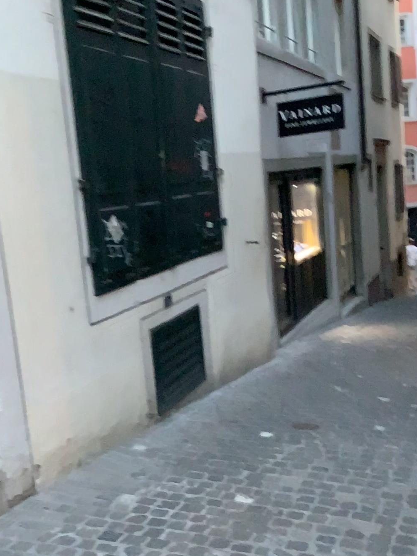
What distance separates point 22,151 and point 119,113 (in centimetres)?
108

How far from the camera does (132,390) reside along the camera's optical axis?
4.39 m

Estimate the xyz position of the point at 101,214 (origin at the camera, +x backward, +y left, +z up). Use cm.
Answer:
(-407, 65, 39)

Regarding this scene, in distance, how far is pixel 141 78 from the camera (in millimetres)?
4577

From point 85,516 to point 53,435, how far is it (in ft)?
2.04

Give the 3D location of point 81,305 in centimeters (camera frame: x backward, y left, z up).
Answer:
(-388, 74, -16)

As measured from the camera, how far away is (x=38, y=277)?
3476mm

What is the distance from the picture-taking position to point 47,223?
3.56m

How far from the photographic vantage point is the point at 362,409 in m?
4.84

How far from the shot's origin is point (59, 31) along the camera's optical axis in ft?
12.1

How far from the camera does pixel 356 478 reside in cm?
356

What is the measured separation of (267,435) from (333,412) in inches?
26.9

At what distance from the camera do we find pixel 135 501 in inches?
128

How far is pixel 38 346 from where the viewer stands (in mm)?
3460

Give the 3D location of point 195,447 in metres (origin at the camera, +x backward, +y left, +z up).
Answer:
(-4.09, 0.08, -1.04)
